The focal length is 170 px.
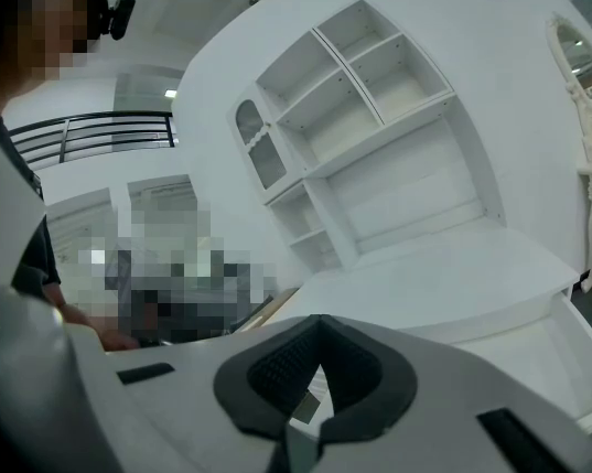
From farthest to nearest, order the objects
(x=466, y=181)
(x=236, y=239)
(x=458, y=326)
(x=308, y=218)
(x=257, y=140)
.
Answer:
(x=236, y=239) > (x=308, y=218) > (x=257, y=140) > (x=466, y=181) > (x=458, y=326)

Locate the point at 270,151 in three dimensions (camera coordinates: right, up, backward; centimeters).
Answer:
(-13.6, 42.7, -78.8)

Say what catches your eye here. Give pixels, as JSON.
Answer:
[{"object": "drawer", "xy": [549, 356]}]

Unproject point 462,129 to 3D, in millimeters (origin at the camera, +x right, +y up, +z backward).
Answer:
(616, 411, -370)

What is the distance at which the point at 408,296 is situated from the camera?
1.298 ft

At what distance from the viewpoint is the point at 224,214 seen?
65.37 inches

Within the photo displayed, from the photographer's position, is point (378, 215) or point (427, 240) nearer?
point (427, 240)

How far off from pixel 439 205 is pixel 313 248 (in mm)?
756

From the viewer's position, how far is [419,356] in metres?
0.050

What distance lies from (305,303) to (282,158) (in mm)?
672

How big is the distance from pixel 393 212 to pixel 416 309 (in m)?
0.553

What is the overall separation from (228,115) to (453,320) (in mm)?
1353

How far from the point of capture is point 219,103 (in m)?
1.241

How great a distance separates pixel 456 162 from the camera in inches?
19.53

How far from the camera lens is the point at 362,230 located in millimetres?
882

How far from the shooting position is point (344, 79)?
21.21 inches

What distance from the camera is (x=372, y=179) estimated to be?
2.501ft

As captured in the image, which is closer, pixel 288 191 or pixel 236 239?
pixel 288 191
